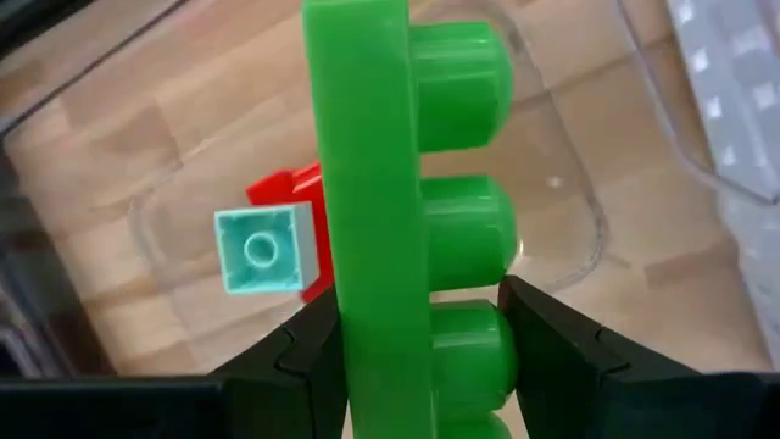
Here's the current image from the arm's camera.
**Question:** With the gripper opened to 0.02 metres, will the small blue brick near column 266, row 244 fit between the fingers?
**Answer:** No

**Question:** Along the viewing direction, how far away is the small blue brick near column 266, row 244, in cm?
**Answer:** 15.5 centimetres

